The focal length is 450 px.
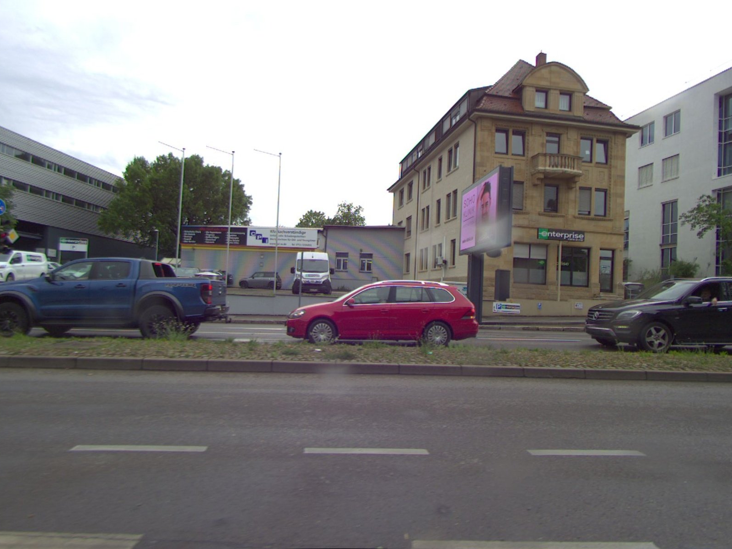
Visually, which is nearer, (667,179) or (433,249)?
(433,249)

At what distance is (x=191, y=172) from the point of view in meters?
58.8

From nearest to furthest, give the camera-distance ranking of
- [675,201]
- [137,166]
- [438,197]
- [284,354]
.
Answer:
1. [284,354]
2. [438,197]
3. [675,201]
4. [137,166]

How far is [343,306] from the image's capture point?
9.99 meters

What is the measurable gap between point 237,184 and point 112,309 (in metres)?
64.4

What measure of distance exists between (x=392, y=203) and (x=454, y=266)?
18.6m

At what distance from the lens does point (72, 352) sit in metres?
6.88

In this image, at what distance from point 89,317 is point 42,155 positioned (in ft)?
192

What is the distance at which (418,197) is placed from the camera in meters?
38.7

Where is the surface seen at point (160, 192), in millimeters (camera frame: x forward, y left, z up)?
(58269, 27232, 10423)

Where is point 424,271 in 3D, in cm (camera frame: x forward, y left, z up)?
(3615, -459, 27)

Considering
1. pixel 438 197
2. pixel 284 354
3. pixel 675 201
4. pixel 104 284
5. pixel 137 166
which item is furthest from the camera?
pixel 137 166

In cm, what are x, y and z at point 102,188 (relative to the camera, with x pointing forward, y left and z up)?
(6526, 3942, 1234)

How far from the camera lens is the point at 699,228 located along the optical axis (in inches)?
1349

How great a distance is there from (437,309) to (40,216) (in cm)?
6150

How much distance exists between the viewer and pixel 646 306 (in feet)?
35.4

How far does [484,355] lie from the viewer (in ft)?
25.3

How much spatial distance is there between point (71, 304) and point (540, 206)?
26384 millimetres

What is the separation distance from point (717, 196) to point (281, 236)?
33110 mm

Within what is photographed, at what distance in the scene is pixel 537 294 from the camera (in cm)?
2849

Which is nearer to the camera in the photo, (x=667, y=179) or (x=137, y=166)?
(x=667, y=179)

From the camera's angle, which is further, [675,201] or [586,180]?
[675,201]

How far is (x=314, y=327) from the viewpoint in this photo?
32.5 ft
